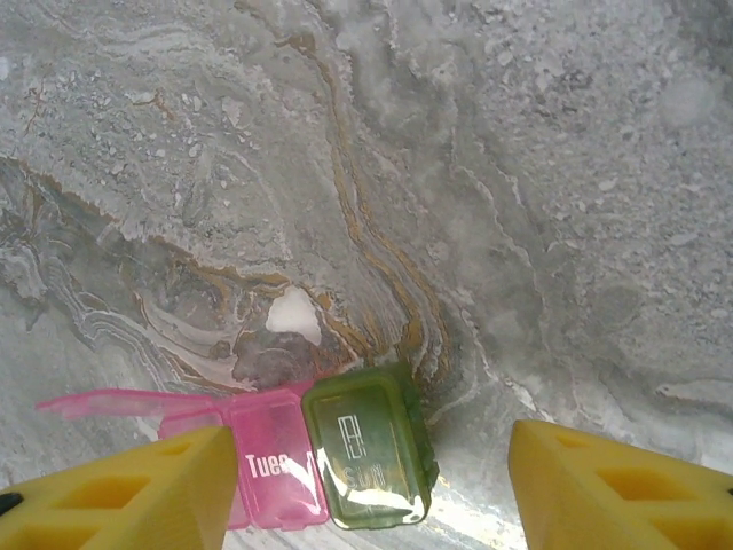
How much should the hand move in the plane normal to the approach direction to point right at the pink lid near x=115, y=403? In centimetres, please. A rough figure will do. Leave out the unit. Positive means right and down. -10, 5
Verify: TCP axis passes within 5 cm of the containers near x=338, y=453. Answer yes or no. Yes.
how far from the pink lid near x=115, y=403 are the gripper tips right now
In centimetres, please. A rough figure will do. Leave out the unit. 14
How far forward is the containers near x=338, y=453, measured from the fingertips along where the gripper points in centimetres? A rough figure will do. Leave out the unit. 2
